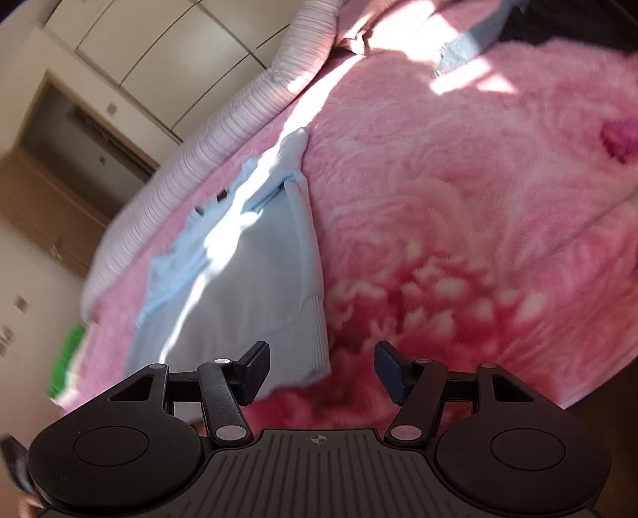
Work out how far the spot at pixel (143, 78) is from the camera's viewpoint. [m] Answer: 1.63
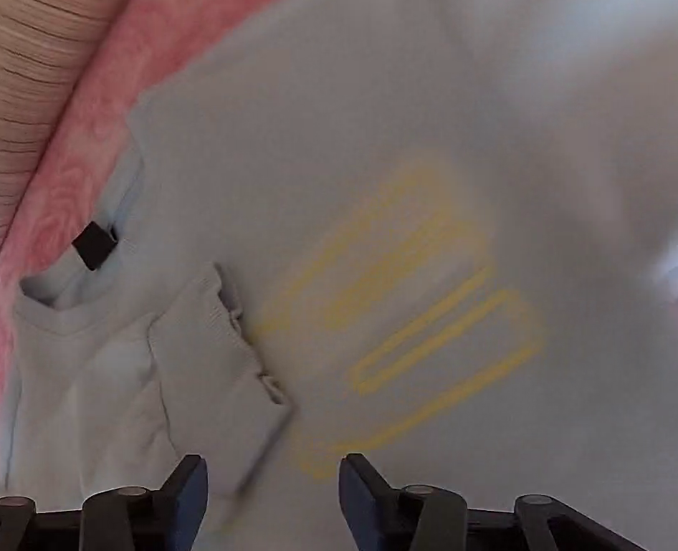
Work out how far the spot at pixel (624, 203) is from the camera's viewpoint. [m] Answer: 0.14
